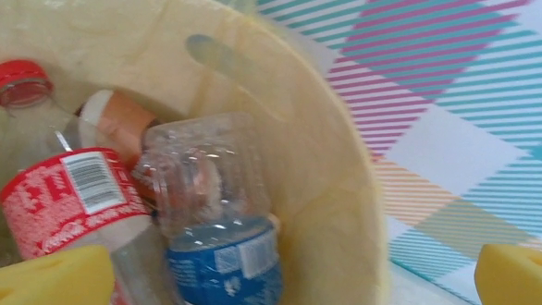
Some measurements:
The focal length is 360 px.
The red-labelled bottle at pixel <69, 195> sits 13.9 centimeters from the gripper's fingertips.
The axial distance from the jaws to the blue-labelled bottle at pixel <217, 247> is 8.2 centimeters.
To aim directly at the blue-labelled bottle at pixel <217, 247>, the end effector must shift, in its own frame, down.
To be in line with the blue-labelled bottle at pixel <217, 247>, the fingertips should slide 4.1 centimeters to the left.
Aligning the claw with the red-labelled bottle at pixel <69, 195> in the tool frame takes 11.0 centimeters to the left and 3.6 centimeters down.
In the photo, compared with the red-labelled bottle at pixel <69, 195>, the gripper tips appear lower.
